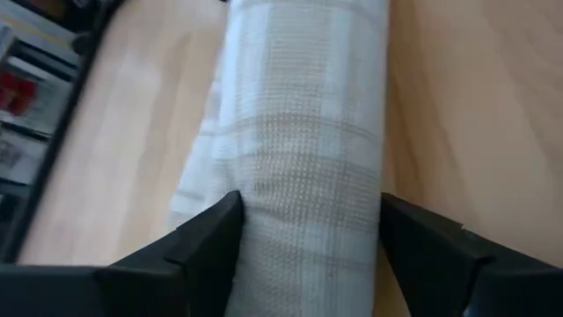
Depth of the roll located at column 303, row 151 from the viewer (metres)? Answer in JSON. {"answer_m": 0.098}
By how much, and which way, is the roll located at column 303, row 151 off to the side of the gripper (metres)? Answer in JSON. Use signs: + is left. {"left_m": 0.004}
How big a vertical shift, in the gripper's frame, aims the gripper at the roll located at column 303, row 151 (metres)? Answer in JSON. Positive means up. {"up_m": 0.025}
